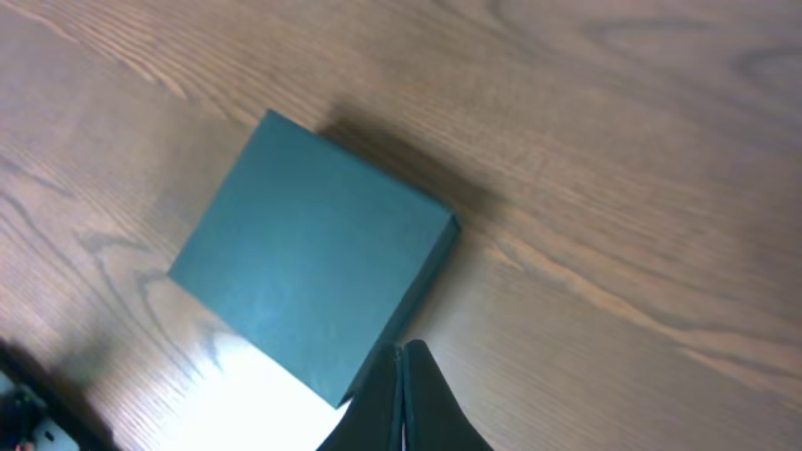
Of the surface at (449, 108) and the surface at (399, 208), the surface at (399, 208) is higher.
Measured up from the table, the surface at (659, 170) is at 0.0 centimetres.
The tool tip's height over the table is 30.2 centimetres.
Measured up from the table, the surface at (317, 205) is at 8.5 centimetres.
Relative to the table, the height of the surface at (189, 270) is 8.3 centimetres.
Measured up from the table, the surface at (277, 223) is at 8.5 centimetres.
